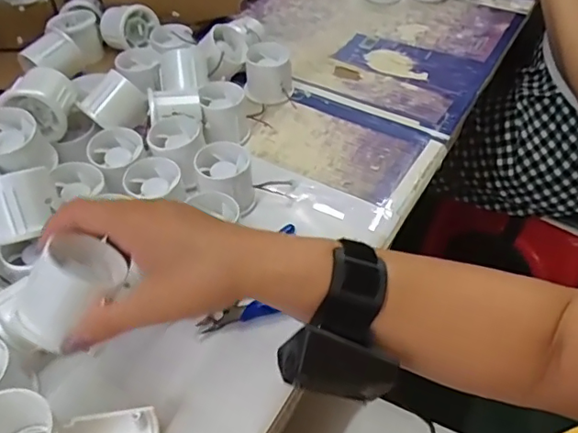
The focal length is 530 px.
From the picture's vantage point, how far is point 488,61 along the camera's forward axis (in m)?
0.699

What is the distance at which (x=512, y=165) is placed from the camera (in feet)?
2.658

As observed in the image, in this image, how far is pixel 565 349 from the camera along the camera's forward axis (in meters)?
0.326

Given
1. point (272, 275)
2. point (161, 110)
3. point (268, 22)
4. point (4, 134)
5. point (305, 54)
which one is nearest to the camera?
point (272, 275)

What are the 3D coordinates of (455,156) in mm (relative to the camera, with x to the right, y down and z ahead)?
(274, -99, 875)

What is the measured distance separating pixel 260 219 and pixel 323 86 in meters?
0.220

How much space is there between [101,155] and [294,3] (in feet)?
1.527

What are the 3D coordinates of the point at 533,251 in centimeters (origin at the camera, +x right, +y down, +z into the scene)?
(43.6, 6.3, 94.8)

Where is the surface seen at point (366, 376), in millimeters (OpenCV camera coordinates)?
(45, 93, 311)

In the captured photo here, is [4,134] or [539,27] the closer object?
[4,134]

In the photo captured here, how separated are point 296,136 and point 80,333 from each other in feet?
1.129

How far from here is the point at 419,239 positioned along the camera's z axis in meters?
0.966

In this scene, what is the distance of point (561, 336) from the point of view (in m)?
0.329

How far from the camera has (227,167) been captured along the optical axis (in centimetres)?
49.9

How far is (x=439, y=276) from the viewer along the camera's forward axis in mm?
352

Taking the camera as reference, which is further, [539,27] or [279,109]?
[539,27]

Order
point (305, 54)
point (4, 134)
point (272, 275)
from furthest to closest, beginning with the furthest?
point (305, 54)
point (4, 134)
point (272, 275)

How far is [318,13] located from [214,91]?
313 mm

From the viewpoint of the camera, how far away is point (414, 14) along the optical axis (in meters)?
0.789

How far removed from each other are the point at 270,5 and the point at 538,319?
642 mm

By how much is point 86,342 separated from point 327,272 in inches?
5.72

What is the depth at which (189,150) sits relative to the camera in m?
0.493

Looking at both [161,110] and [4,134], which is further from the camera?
[161,110]
